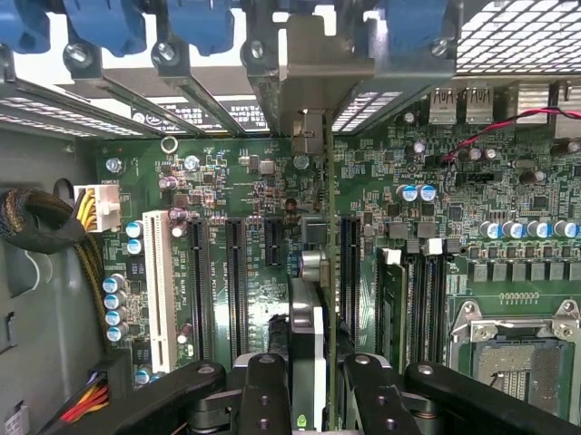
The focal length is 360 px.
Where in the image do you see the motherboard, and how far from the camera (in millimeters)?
(227,182), 191 millimeters

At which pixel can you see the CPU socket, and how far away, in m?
[522,354], 0.199 m

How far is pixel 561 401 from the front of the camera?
0.666 feet

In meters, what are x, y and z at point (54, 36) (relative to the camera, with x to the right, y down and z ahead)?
(-0.052, -0.041, 0.078)

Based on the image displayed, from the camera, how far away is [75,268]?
0.18 m

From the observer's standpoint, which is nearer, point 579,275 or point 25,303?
point 25,303

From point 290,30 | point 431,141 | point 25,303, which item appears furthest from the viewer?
point 431,141

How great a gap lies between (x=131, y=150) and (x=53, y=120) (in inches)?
2.37

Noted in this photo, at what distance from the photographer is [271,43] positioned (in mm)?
80

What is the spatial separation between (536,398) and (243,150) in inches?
8.53

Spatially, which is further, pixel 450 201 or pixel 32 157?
pixel 450 201

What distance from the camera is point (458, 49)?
0.401 ft

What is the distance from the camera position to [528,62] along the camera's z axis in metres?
0.14

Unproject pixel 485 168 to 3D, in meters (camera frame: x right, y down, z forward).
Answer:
(0.104, -0.029, 0.190)

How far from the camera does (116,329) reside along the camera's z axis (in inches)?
7.51

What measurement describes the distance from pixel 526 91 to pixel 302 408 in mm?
164

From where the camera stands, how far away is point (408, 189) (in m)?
0.18

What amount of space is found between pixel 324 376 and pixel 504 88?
0.498ft

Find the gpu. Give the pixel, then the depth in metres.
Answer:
[309,344], 0.124 metres

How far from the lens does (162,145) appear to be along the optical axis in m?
0.19
